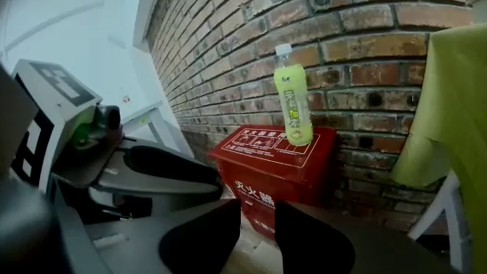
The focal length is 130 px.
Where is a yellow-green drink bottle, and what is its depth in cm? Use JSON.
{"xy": [290, 76], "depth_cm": 23.3}
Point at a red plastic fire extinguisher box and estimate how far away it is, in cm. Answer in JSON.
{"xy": [264, 169], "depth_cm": 28.8}
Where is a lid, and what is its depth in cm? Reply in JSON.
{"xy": [262, 149], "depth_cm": 35.6}
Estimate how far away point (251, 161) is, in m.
0.326
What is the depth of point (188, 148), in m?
1.392
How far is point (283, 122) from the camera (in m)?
0.443
